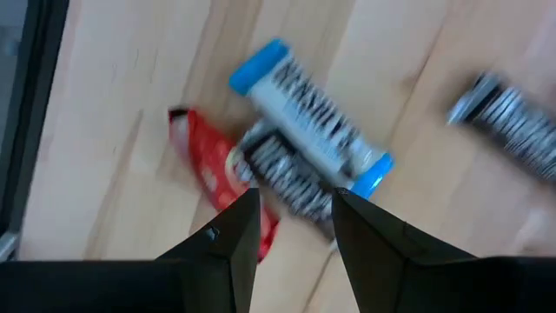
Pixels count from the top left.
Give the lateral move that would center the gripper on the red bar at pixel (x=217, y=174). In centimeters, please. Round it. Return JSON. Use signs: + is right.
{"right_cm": -4}
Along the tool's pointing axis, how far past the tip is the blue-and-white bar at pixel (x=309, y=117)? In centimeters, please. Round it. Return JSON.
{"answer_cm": 4}
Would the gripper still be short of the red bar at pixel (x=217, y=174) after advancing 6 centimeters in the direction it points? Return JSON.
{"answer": false}
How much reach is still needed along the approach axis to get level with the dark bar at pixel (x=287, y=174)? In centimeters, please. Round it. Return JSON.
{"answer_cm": 3}
